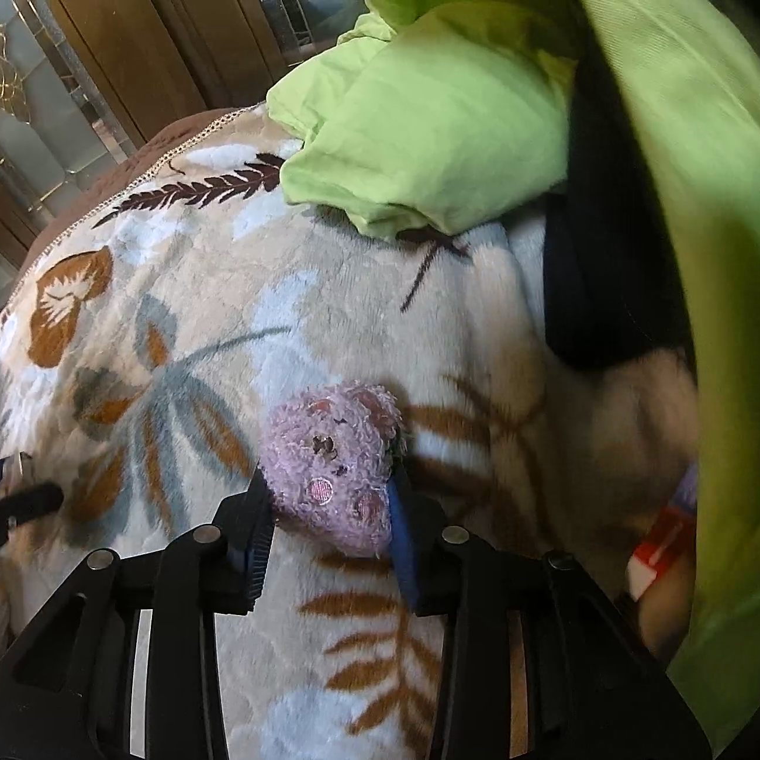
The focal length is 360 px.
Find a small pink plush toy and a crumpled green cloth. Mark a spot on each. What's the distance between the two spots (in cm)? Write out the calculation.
Small pink plush toy: pixel (332, 467), depth ≈ 9.9 cm
Crumpled green cloth: pixel (425, 117), depth ≈ 9.8 cm
Difference in the image plane ≈ 12.1 cm
Depth difference = 9.9 − 9.8 = 0.1 cm
Total distance = √(difference in the image plane² + depth difference²) = √(12.1² + 0.1²) = 12.1 cm
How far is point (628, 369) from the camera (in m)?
0.10
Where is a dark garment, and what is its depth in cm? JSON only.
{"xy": [601, 263], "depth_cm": 9.6}
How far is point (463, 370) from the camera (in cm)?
12.6
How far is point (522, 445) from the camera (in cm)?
9.6
